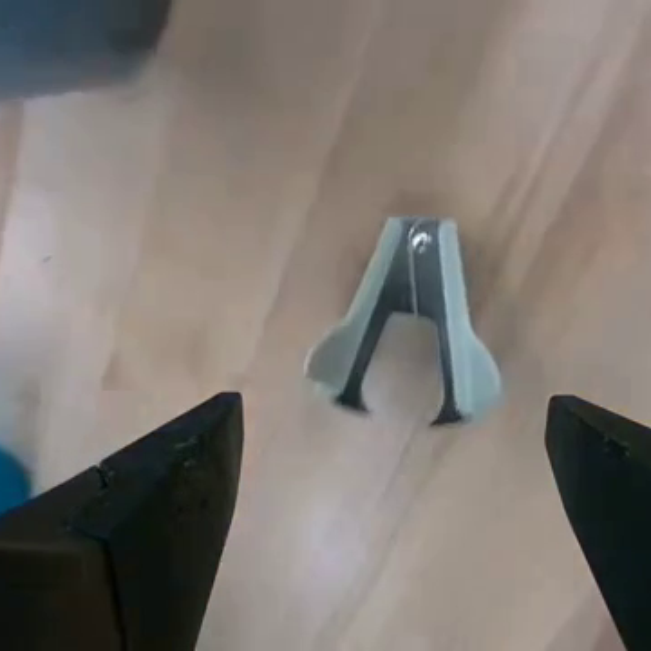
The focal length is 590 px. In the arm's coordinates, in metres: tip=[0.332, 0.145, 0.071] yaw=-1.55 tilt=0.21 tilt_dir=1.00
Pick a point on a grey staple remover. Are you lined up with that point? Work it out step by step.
Grey staple remover: at (425, 275)
Where the gripper would land: (420, 342)
Error right in the picture: about 0.001 m
Error up in the picture: about 0.022 m
Picture right, in the arm's axes = (cos(yaw), sin(yaw)) = (cos(-1.55), sin(-1.55)) = (0.021, -1.000)
Picture up, in the arm's axes = (-sin(yaw), cos(yaw)) = (1.000, 0.021)
Move = error right * picture right + error up * picture up = 0.001 * (0.021, -1.000) + 0.022 * (1.000, 0.021) = (0.022, -0.001) m
Target = tip + move = (0.332, 0.145) + (0.022, -0.001) = (0.354, 0.144) m
Distance to move = sqrt(0.022^2 + (-0.001)^2) = 0.022 m
Lined up (within 0.02 m)? 0.022 >= 0.02, so no
